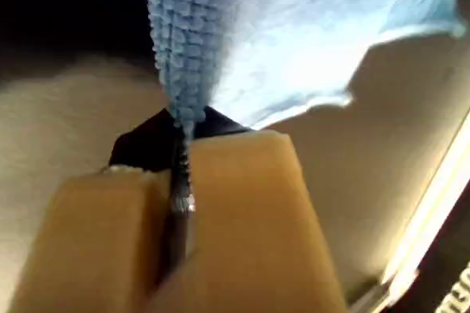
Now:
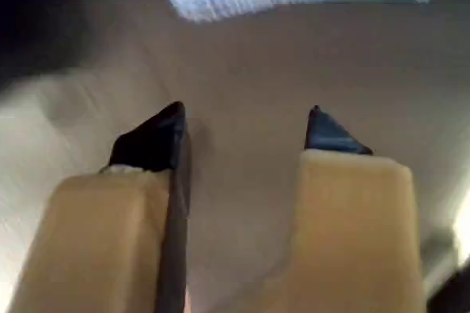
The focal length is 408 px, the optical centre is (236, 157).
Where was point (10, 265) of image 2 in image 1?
out of view
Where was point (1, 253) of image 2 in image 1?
out of view
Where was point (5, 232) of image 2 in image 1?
out of view
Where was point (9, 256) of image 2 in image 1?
out of view
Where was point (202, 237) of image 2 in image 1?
out of view
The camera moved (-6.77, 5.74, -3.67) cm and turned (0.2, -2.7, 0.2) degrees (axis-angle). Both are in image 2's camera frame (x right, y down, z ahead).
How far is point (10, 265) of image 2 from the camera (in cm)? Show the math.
In image 1: out of view, so can't triangulate
Depth by eye ≈ 21.2 cm
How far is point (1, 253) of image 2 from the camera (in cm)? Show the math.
In image 1: out of view, so can't triangulate
Depth by eye ≈ 20.5 cm
